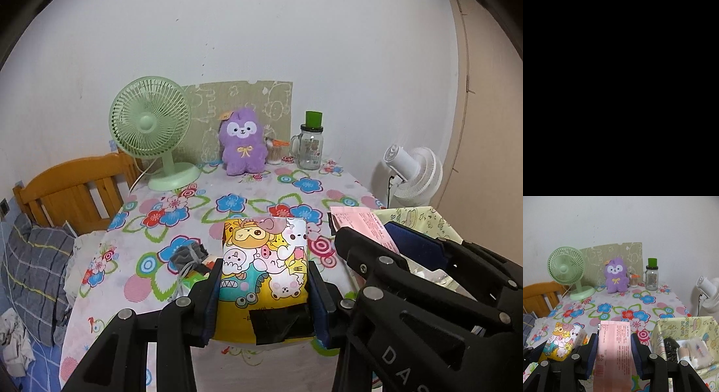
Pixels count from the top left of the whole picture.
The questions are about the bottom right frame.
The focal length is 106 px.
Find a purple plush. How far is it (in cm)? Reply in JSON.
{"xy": [615, 277], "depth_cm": 59.0}
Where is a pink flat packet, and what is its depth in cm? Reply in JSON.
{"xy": [613, 353], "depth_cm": 10.9}
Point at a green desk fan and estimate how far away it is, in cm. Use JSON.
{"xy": [566, 269], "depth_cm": 46.3}
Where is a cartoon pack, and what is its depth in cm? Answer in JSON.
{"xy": [561, 343], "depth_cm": 12.2}
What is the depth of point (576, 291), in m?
0.669
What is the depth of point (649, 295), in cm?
55.8
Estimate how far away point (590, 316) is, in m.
0.464
